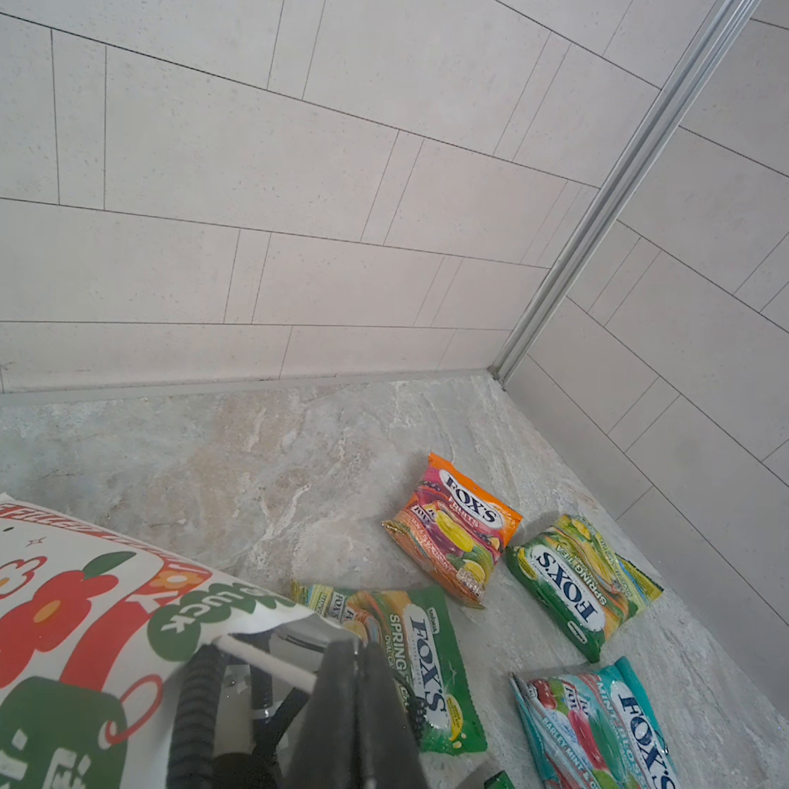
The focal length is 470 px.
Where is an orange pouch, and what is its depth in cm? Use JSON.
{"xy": [454, 526], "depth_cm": 55.9}
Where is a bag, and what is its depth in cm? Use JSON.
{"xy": [586, 584], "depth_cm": 57.1}
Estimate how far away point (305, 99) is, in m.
0.47
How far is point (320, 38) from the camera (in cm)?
44.3
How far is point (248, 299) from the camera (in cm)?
59.4
